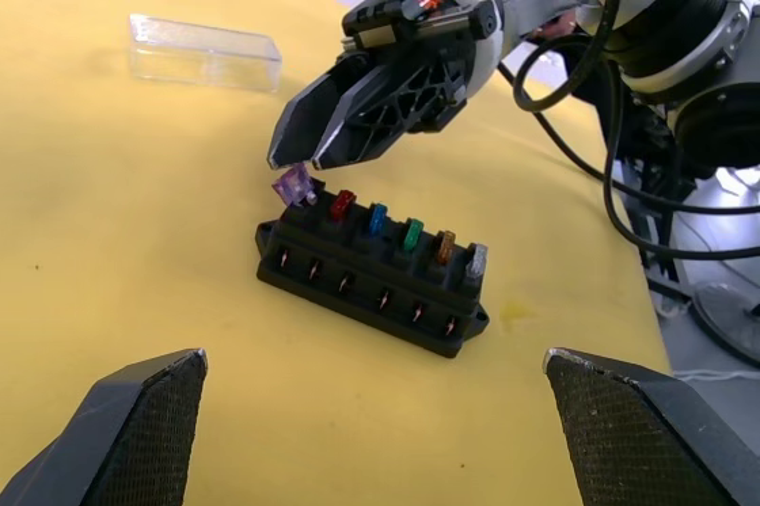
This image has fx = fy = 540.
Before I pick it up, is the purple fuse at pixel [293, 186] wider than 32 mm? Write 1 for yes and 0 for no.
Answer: 0
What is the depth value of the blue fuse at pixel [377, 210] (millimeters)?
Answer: Close to 234 mm.
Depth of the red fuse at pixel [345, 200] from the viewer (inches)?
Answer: 9.2 in from the camera.
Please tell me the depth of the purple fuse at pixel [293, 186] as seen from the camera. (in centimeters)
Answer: Maybe 23.1 cm.
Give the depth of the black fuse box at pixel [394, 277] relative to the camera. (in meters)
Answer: The camera is 0.228 m from the black fuse box at pixel [394, 277].
